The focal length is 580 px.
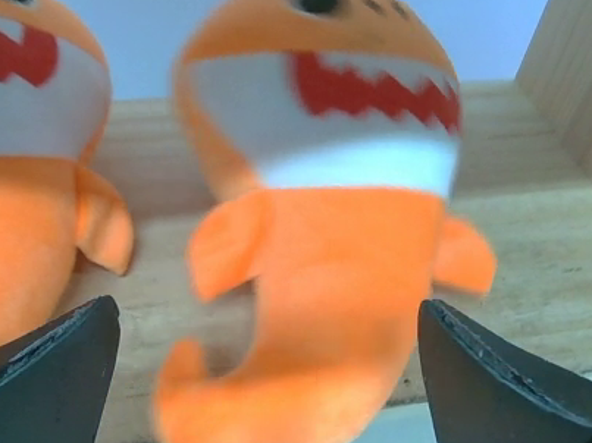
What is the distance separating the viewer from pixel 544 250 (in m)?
0.273

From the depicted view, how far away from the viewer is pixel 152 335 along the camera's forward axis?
22.7cm

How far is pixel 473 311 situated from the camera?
24.7 cm

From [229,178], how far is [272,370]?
0.071 meters

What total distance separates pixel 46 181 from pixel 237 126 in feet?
0.236

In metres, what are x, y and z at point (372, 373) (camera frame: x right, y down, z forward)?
(0.024, 0.047, 0.177)

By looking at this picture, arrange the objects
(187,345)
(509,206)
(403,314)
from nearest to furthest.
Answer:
(187,345) < (403,314) < (509,206)

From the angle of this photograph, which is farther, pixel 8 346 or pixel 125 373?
pixel 125 373

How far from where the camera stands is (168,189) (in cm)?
27.9

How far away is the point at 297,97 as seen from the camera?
0.669 feet

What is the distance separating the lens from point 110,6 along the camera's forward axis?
0.374 meters

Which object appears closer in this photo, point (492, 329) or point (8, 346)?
point (8, 346)

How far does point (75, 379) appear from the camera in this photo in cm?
11.7

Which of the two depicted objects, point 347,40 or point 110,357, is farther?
point 347,40

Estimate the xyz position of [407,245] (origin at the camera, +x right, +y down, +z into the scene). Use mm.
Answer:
(39, 9, 203)

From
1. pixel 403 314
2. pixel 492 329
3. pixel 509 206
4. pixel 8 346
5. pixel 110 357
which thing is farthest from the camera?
pixel 509 206

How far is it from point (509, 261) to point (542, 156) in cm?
8.4

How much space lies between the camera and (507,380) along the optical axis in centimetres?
8.9

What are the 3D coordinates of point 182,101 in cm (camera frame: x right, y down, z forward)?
(-4.2, -4.4, 21.3)

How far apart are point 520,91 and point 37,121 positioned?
0.921 feet

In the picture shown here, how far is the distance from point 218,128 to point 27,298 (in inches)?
3.43

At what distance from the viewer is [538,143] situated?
0.326 m

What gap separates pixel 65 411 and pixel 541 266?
22.3cm
